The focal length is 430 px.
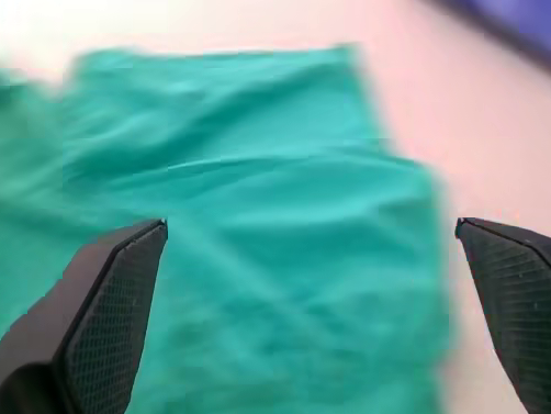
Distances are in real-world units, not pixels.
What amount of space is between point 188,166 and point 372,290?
136 mm

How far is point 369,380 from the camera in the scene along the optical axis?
0.659 feet

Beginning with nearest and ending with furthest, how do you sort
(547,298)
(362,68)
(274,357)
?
(547,298) < (274,357) < (362,68)

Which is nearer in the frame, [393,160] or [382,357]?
[382,357]

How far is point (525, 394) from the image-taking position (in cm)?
7.9

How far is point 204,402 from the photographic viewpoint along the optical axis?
0.189m

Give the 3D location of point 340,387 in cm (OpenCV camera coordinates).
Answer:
(2.9, 8.1, 19.8)

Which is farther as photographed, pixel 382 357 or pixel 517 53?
pixel 517 53

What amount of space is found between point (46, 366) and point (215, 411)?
0.483 feet

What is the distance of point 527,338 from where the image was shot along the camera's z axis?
78mm

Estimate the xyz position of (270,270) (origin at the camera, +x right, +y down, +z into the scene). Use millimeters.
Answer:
(-3, 34, 232)

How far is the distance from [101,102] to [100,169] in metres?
0.060

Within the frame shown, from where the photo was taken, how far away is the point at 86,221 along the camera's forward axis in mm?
244

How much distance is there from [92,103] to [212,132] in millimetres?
87

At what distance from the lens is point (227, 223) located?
248mm

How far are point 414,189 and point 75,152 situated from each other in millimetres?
216

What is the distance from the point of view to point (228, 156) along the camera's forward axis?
28.7 centimetres

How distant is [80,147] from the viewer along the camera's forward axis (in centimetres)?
27.6

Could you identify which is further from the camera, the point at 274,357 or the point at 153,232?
the point at 274,357

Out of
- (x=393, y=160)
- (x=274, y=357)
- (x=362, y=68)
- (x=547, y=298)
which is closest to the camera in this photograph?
(x=547, y=298)

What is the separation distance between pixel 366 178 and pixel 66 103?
0.710ft

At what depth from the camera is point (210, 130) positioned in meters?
0.309

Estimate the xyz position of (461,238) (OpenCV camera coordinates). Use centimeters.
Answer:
(4.5, 0.8, 10.6)
